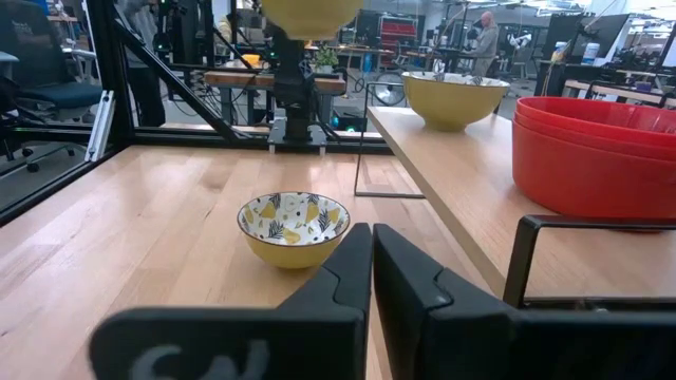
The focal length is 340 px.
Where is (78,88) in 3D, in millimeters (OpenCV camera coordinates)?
(-1469, -584, 1913)

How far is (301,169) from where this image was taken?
0.666 metres

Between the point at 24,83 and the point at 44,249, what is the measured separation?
204.7 cm

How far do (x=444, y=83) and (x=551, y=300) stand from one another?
0.278m

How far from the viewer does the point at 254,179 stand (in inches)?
23.55

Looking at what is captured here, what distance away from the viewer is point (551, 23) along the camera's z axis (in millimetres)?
2918

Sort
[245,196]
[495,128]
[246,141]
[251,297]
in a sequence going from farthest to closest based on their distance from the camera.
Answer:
[246,141], [245,196], [495,128], [251,297]

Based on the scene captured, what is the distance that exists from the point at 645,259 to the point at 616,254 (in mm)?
14

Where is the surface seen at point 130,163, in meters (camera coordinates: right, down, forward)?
(-0.379, -0.052, 0.618)

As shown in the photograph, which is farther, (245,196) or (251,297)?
(245,196)

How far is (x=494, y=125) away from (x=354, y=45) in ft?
9.203

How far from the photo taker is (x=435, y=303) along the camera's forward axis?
60mm

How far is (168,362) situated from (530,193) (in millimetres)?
248

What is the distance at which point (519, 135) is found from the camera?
9.20 inches

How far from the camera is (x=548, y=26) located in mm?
2964

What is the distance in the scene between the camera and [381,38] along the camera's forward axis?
3.013 metres

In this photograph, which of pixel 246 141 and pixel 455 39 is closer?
pixel 246 141

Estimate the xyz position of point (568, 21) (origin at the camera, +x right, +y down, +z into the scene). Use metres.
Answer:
(1.914, -1.410, 2.807)

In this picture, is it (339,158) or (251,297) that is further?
(339,158)

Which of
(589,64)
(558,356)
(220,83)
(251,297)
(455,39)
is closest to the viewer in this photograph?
(558,356)

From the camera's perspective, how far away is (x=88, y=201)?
1.566ft

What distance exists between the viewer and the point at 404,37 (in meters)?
3.040

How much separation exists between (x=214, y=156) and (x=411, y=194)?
393mm
